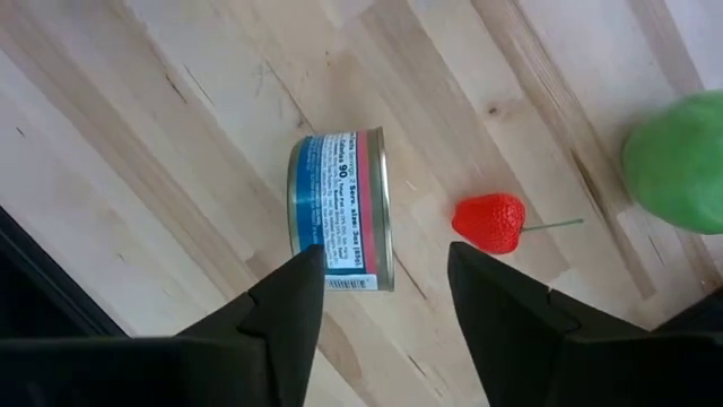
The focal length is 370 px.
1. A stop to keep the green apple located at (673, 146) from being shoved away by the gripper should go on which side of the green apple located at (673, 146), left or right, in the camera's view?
Right
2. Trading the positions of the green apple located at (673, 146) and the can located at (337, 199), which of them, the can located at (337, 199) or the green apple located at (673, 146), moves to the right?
The can
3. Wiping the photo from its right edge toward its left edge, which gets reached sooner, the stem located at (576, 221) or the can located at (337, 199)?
The stem
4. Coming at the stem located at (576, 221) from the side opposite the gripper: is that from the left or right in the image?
Right
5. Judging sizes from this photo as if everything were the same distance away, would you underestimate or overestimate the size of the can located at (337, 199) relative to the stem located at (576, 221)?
Overestimate
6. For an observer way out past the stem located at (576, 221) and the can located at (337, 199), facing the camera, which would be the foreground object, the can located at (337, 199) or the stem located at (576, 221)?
The stem
